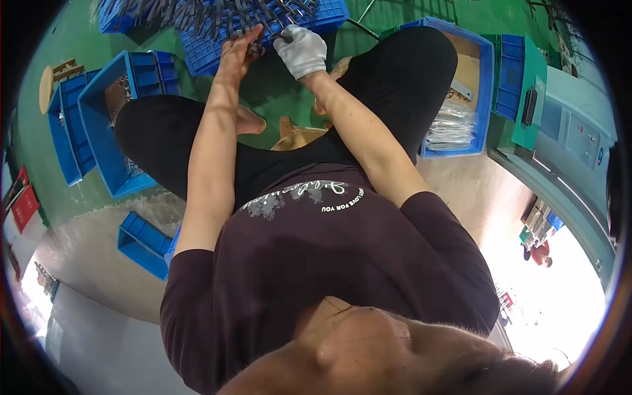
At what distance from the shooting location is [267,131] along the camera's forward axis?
68.0cm

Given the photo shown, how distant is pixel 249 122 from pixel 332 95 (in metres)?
0.348

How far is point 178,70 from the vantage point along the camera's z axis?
0.504 m

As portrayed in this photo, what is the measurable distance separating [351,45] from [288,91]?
0.934 feet

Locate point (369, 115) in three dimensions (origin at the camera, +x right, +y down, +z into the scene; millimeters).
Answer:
(92, -129, 308)

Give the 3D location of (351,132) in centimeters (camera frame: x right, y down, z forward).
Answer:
(6.3, -10.0, 31.9)

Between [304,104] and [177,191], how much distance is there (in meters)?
0.507

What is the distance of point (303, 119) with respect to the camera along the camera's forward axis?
2.285 feet

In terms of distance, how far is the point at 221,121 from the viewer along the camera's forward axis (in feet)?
0.997

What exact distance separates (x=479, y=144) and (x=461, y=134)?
11.4 centimetres

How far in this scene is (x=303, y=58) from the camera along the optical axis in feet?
0.977

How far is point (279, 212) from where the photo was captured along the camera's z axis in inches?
8.57

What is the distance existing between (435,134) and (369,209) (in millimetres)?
462

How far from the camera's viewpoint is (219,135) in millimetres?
300

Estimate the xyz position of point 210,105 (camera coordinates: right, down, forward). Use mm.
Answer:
(-178, -153, 295)

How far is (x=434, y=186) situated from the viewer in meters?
0.970

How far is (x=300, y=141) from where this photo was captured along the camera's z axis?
48.7 centimetres

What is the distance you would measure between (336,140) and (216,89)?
9.88 inches
